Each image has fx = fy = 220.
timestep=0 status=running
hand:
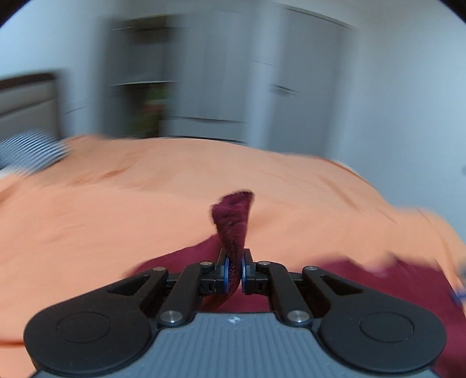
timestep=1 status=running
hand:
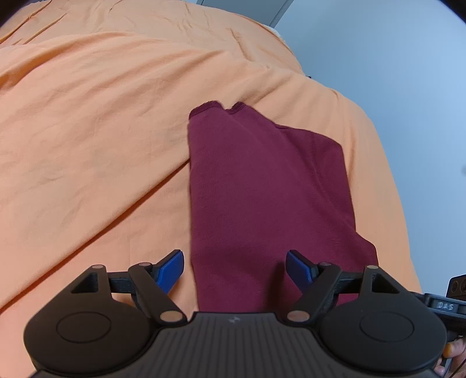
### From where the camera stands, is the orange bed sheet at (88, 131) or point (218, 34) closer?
The orange bed sheet at (88, 131) is in front.

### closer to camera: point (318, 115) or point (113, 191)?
Going with point (113, 191).

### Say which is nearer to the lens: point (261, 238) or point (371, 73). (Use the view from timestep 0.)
The nearer one is point (261, 238).

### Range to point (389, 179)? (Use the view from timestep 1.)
Its depth is about 0.4 metres.

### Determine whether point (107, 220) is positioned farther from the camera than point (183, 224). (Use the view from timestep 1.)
nope

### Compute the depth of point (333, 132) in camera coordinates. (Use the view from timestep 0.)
Close to 2.4 metres.

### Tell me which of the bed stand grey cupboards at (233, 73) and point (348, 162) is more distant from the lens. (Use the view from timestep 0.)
The farther one is point (348, 162).

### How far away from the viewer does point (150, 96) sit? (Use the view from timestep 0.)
It's roughly 2.2 metres from the lens.

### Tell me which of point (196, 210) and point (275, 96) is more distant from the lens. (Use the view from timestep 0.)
It would be point (275, 96).

